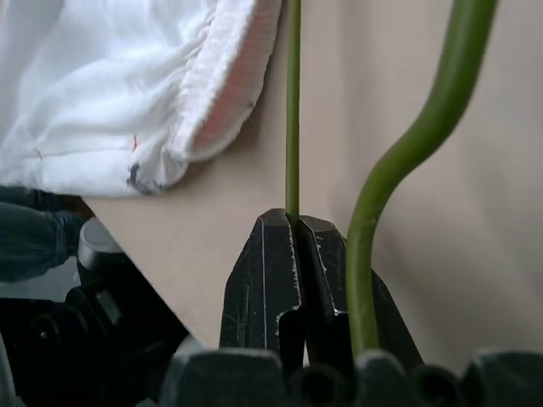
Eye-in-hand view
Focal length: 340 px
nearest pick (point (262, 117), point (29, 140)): point (262, 117)
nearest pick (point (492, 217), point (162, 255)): point (492, 217)
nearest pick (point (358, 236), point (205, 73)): point (358, 236)
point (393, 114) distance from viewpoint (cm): 12
